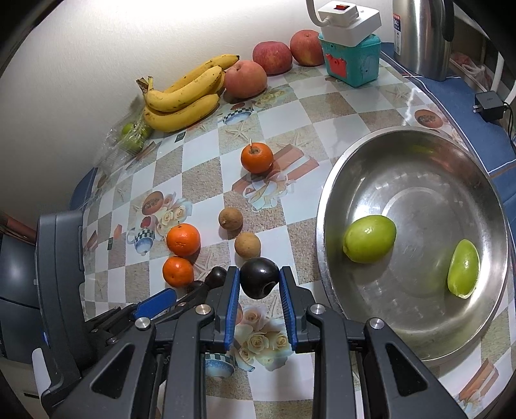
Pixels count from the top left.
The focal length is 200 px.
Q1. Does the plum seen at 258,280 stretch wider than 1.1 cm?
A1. yes

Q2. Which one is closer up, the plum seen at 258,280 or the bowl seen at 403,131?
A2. The plum is nearer.

